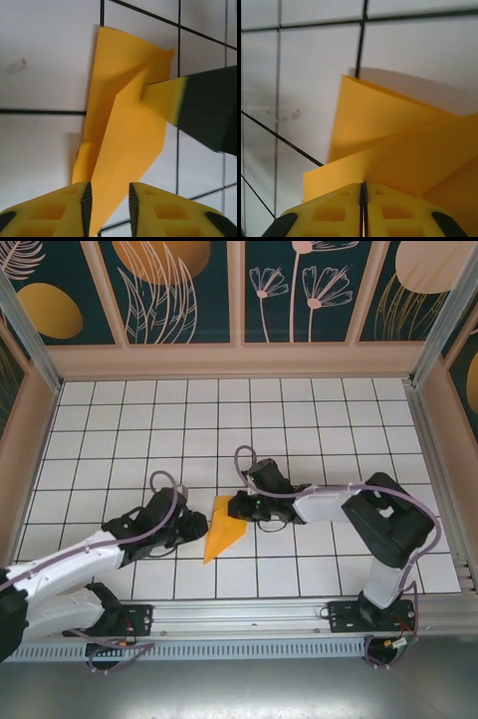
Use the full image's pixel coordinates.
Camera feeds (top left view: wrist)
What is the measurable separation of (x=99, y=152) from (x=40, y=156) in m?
0.047

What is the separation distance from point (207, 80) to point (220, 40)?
18.1 cm

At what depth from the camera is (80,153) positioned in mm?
152

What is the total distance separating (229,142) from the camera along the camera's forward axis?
0.449ft

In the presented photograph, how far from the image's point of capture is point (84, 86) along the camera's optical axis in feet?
0.507

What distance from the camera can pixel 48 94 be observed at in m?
0.138

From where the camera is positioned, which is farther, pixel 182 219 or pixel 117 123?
pixel 117 123

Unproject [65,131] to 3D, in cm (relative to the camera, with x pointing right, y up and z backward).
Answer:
(-4.0, -1.0, -14.6)

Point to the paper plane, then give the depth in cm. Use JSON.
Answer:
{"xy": [129, 133], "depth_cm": 17.5}

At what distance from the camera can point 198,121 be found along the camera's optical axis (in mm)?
136

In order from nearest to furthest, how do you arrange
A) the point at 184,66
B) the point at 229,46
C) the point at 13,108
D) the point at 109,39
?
the point at 13,108
the point at 109,39
the point at 184,66
the point at 229,46

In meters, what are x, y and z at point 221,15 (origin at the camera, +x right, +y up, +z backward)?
(0.140, 0.141, -0.272)

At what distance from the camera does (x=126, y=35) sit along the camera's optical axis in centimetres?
17.9

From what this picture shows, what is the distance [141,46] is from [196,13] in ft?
0.343

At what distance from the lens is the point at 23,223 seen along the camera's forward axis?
57 millimetres

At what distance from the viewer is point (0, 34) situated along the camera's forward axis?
0.120 m

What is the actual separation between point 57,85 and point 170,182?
0.156 metres

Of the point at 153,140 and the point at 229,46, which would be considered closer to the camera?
the point at 153,140
